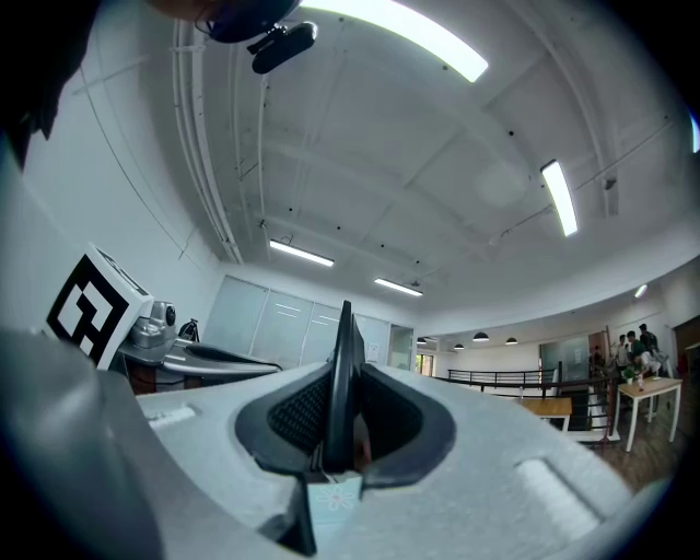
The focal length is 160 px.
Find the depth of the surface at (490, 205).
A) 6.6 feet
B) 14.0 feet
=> A
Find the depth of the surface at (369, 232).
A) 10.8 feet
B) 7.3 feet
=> A
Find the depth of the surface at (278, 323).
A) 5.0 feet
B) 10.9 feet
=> B
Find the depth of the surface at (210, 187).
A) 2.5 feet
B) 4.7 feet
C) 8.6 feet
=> B
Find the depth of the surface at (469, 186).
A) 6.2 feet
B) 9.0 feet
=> A
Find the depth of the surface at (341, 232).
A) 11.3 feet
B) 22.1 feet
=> A
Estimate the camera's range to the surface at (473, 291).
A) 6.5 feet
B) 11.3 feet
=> B
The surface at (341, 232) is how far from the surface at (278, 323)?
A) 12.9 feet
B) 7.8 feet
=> B
